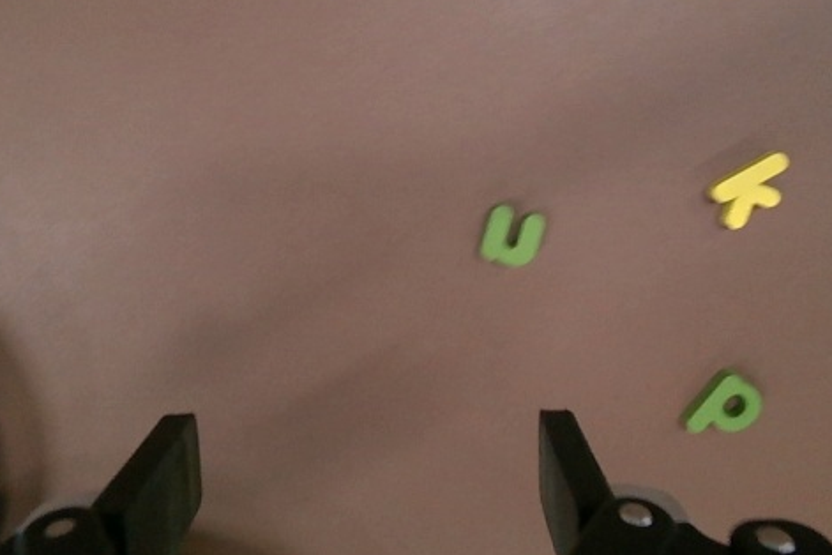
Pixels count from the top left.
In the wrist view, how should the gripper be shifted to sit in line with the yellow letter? 156 mm to the right and 41 mm up, roughly.
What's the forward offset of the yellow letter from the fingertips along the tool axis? Roughly 133 mm.
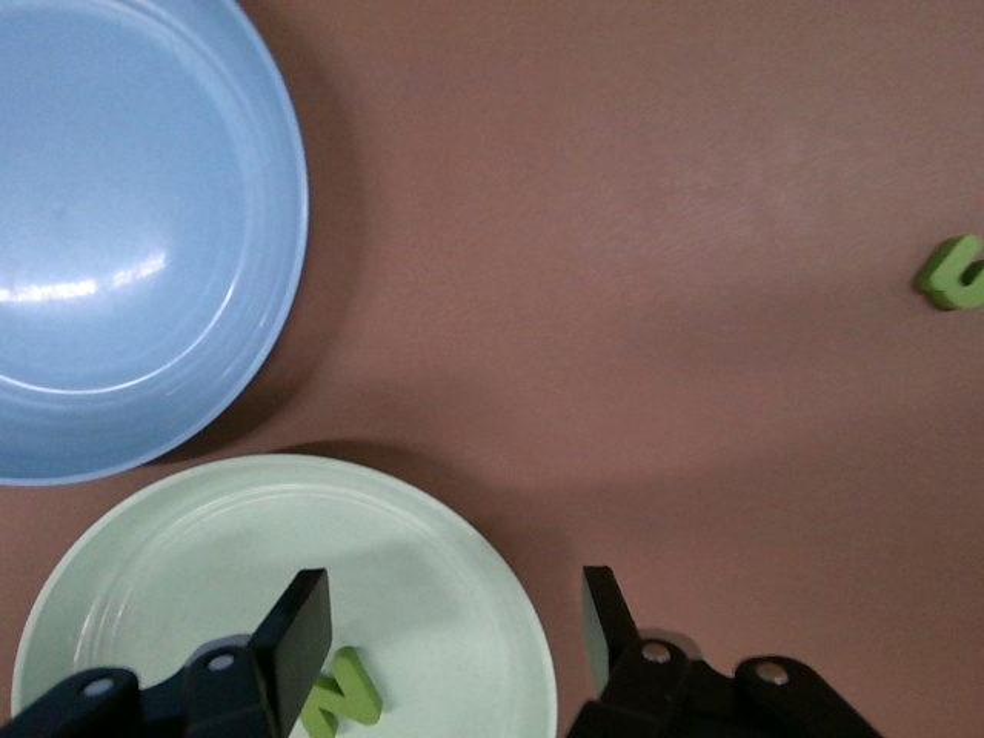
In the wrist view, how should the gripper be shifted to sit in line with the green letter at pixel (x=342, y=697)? 49 mm to the left and 76 mm down, roughly.
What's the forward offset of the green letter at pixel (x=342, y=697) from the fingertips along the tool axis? Roughly 61 mm.
